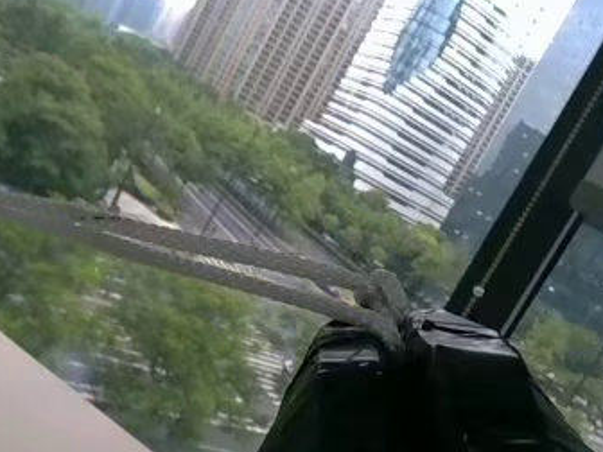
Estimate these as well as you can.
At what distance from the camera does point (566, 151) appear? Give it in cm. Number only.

85.0

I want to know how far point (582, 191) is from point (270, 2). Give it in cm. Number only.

51.2

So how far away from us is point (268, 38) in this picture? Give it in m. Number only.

1.038

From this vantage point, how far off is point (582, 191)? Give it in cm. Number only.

82.4

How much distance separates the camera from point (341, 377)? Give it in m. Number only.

0.073

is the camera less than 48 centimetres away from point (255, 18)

No.

